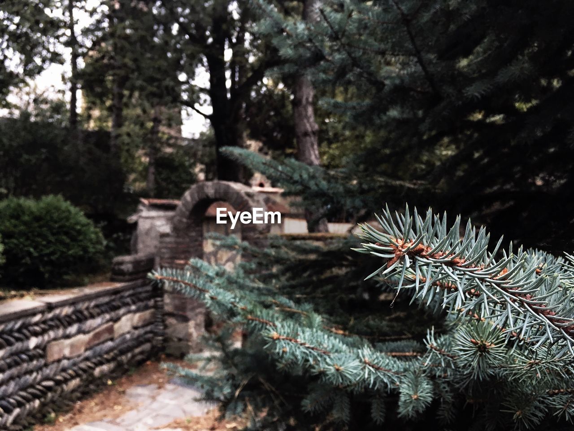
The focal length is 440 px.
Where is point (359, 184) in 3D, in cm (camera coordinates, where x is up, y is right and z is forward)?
(9, 21, 126)

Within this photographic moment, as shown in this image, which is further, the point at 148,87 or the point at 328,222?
the point at 148,87

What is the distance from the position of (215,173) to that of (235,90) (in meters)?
2.68

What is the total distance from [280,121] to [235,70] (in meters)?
1.37

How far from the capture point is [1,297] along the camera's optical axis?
3.23 meters

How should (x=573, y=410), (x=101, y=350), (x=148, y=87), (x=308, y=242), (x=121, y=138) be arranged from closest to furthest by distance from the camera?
(x=573, y=410)
(x=308, y=242)
(x=101, y=350)
(x=148, y=87)
(x=121, y=138)

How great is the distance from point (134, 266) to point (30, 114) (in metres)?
3.91

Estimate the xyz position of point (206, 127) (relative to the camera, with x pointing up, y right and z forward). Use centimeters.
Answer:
(178, -162, 883)

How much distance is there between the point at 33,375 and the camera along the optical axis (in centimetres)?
310

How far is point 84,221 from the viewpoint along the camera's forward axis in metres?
4.11

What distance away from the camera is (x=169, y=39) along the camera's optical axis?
20.3ft

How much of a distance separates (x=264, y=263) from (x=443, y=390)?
3.03 feet

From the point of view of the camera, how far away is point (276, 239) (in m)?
1.63

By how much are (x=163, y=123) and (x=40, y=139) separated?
2.19 m

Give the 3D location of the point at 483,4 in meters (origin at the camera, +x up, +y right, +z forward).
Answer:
(0.42, 0.40, 0.88)

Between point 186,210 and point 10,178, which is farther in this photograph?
point 10,178

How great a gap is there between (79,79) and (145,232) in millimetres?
2932

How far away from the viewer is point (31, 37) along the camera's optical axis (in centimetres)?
519

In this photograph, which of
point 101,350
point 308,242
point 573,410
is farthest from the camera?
point 101,350

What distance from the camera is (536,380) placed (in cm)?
56

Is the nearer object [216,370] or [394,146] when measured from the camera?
[394,146]

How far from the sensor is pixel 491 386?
0.68m

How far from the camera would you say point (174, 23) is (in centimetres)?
650
